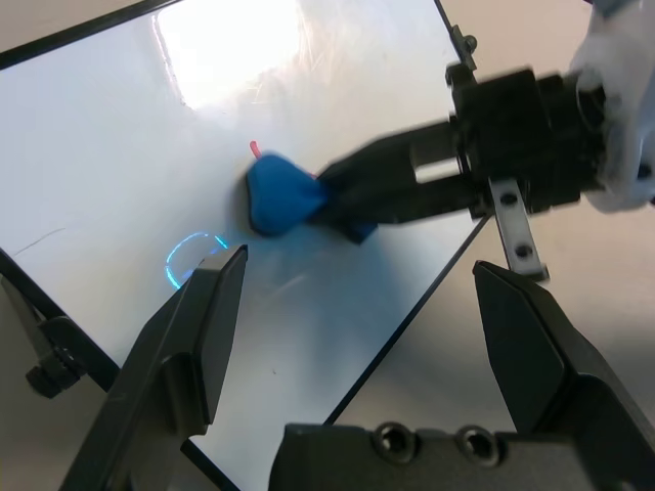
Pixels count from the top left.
What's the distance from my viewpoint to the eraser located at [281, 195]? 19.7cm
Pick the nearer of the spot at [418, 155] and the spot at [543, 172]. the spot at [543, 172]
What's the camera's distance to the spot at [336, 175]? 20.8cm
